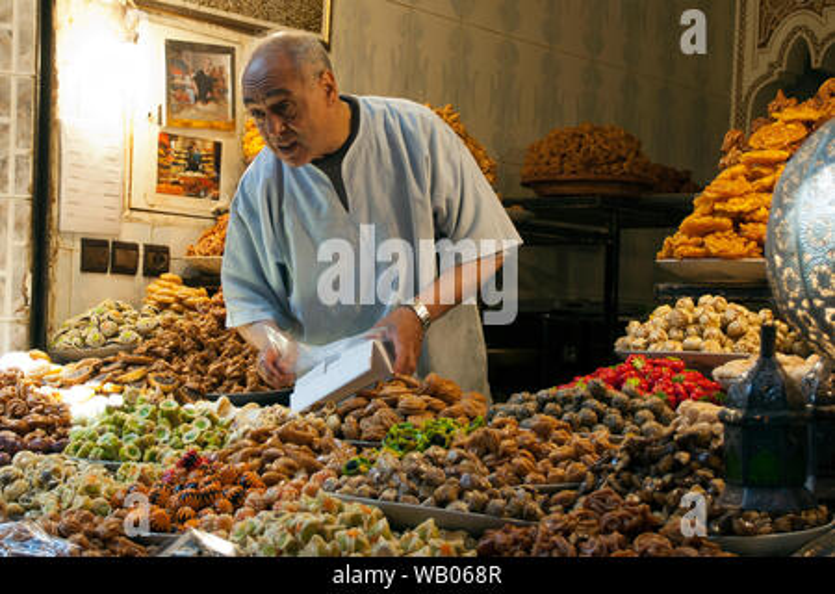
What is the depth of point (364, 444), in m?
2.04
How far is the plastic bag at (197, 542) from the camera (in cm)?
125.0
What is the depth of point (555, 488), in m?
1.60
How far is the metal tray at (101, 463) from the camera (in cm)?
203.5
